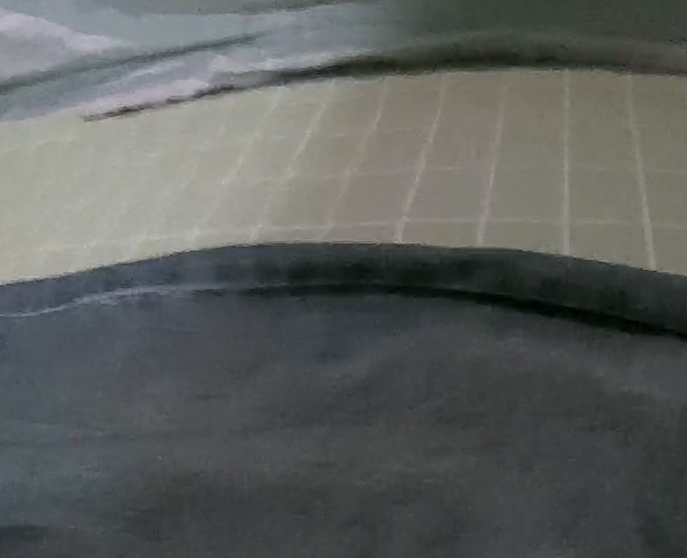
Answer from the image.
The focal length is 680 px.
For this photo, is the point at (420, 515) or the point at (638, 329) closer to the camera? The point at (420, 515)
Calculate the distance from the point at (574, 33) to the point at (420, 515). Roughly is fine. About 34 cm
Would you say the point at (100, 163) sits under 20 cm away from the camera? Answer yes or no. No
